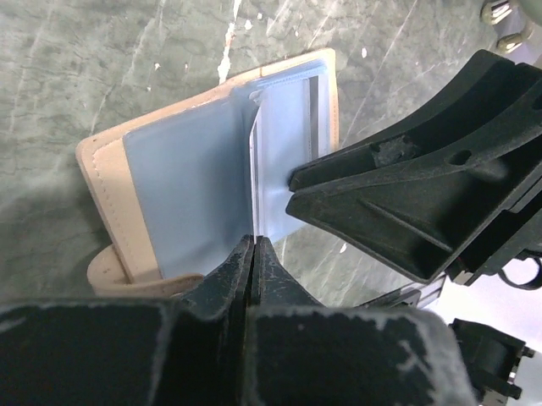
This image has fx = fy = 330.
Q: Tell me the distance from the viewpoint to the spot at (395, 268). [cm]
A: 16.9 centimeters or so.
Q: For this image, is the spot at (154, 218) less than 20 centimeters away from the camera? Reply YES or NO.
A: YES
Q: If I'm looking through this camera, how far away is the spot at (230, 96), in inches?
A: It's about 6.2 inches away.
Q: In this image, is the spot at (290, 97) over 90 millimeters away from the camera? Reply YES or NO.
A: YES
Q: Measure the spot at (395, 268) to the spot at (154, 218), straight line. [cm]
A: About 12.0 centimeters, straight-line.
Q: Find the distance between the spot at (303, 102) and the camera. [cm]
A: Somewhere near 18.8 centimeters.
